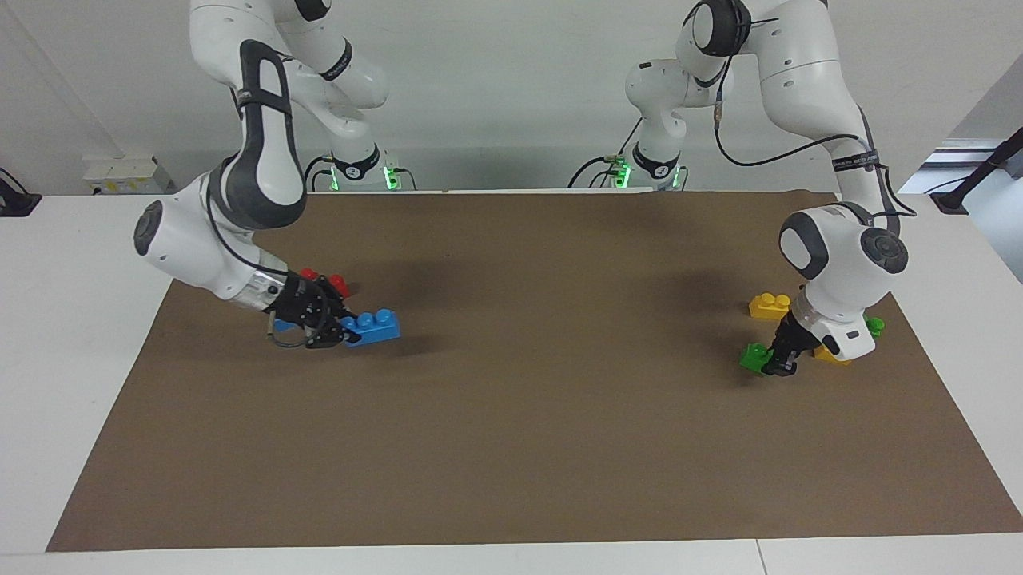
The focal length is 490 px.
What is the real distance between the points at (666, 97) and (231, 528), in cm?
120.9
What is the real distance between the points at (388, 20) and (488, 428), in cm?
127.7
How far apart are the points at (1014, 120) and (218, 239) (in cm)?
296.9
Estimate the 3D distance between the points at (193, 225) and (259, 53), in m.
0.247
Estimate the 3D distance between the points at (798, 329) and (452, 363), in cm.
61.6
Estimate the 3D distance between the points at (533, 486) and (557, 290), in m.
0.415
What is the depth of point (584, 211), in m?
1.213
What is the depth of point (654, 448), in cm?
87.8
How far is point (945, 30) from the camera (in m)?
1.604
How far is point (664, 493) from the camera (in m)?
0.831
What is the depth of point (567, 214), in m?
1.206
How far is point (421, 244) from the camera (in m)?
1.142
